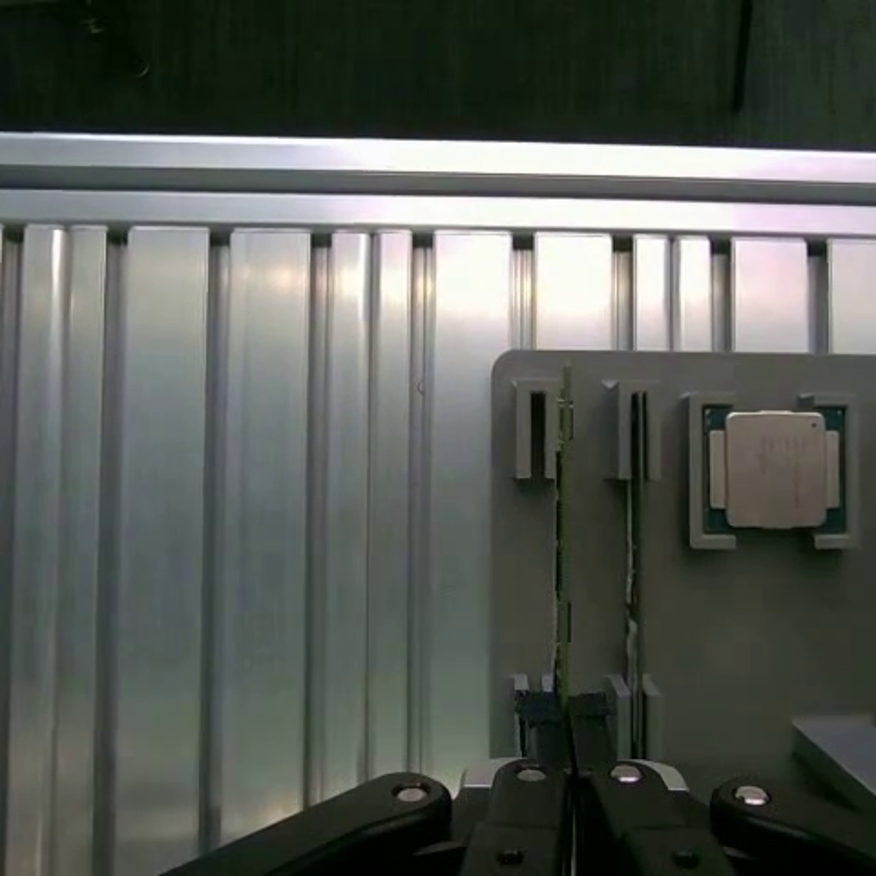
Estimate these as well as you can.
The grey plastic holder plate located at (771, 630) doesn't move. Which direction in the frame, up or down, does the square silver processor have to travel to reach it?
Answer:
down
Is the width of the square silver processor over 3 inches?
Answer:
Nope
